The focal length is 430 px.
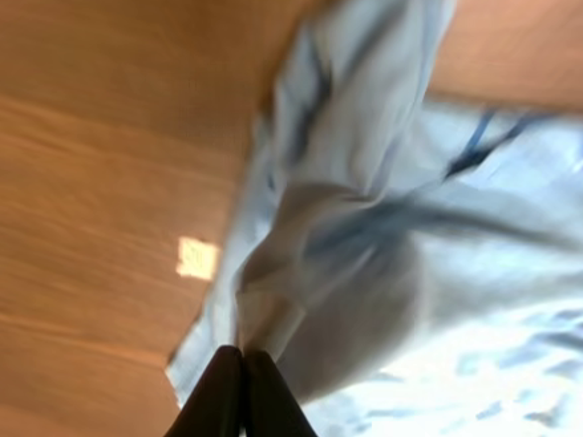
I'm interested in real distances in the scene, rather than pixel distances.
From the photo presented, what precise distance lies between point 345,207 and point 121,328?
0.179 meters

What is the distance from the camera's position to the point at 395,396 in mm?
295

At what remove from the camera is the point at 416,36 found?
0.619ft

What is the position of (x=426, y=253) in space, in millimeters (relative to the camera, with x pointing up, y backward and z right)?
(-18, -240, 72)

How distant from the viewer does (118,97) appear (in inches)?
8.30

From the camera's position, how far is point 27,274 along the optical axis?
0.895ft

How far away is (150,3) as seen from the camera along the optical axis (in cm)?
18.9

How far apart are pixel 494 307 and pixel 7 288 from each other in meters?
0.312

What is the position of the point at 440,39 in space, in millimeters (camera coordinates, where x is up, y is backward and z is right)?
(77, -191, 63)

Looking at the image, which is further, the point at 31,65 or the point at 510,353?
the point at 510,353

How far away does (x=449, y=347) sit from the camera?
269mm

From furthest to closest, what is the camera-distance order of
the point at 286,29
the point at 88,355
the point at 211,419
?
the point at 88,355 → the point at 286,29 → the point at 211,419

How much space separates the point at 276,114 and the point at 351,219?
6.7 centimetres

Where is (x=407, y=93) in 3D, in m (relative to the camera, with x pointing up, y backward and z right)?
(0.056, -0.199, 0.051)

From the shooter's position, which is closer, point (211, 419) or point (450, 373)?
point (211, 419)

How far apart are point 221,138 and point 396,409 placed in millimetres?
217

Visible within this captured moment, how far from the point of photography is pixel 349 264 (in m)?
0.237

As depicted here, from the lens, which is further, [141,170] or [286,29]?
[141,170]

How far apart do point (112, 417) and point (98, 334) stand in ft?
0.305

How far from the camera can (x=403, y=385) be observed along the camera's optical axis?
0.949ft

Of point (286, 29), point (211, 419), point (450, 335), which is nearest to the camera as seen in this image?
point (211, 419)

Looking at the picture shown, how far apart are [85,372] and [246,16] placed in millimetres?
279

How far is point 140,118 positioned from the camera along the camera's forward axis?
216mm
